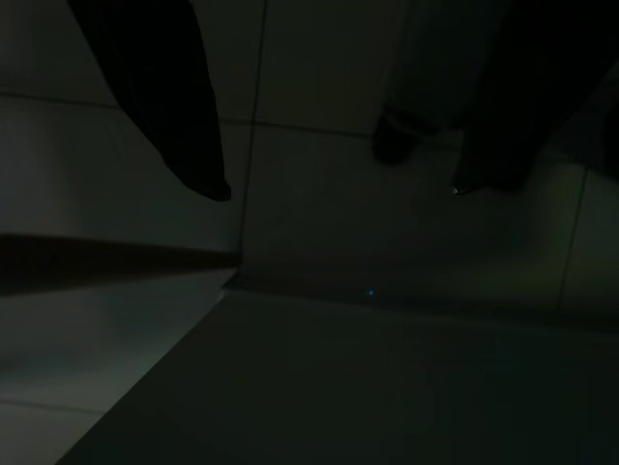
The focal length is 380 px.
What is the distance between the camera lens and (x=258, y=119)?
66.7 cm

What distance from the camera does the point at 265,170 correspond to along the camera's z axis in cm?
68.2

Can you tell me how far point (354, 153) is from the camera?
659mm

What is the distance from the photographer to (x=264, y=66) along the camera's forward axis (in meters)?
0.652

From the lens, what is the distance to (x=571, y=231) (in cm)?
66.2

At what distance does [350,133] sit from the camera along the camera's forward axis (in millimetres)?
648

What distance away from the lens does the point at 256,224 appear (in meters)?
0.698

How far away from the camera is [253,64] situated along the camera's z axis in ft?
2.143

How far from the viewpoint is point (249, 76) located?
0.657m
